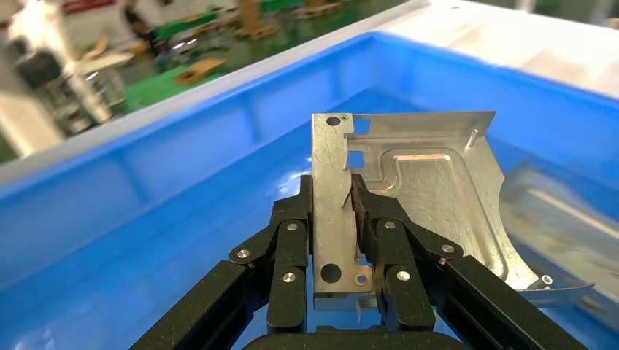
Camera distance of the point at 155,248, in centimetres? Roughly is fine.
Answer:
Roughly 29 cm
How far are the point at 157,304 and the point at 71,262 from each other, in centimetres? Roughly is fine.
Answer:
Roughly 11 cm
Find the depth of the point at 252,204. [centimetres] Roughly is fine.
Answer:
Roughly 32 cm
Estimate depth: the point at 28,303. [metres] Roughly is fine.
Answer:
Roughly 0.26 m
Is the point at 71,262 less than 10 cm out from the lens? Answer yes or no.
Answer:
No
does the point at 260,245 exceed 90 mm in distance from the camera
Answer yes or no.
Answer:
Yes
